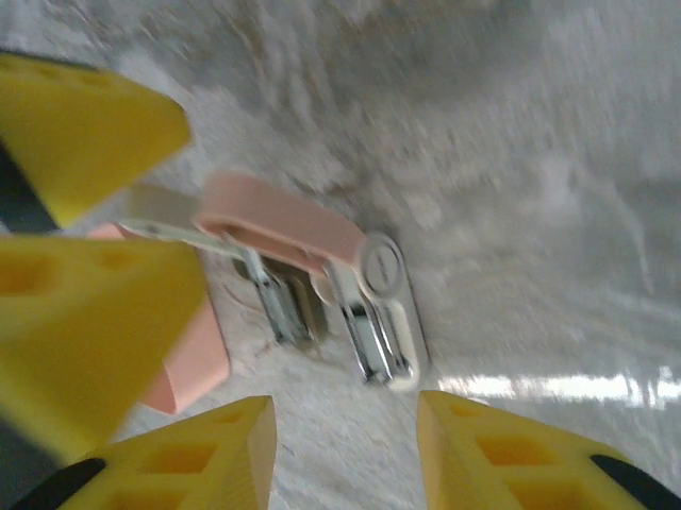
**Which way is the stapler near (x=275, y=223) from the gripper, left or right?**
left

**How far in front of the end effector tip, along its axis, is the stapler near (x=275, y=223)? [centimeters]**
~4.9 centimeters

